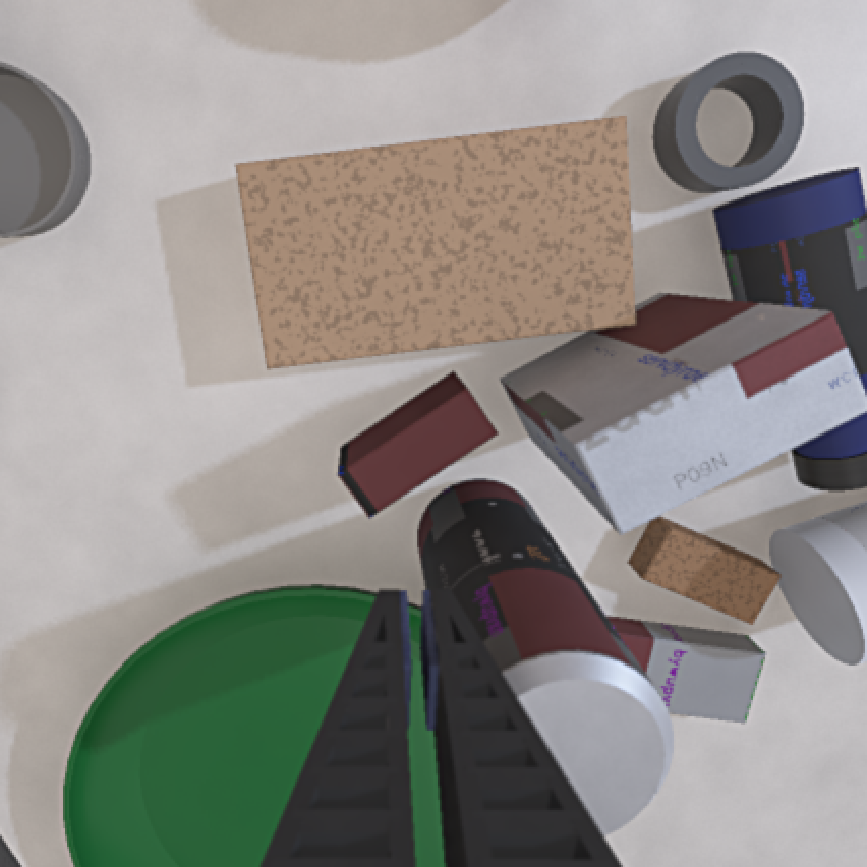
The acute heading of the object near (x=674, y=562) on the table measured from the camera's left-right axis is 25 deg.
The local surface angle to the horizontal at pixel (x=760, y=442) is 0 deg.
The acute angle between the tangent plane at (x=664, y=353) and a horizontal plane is 90 deg.
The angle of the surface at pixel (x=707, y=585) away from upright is 90 deg.
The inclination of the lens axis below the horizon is 74 deg.
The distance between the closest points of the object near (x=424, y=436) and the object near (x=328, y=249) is 1.4cm.
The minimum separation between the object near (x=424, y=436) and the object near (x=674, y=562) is 9.0cm.
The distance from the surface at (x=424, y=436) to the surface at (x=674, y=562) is 12.6cm.
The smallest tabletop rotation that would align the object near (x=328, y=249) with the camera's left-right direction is 6 deg.
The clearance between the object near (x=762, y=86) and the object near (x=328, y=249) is 2.1cm.
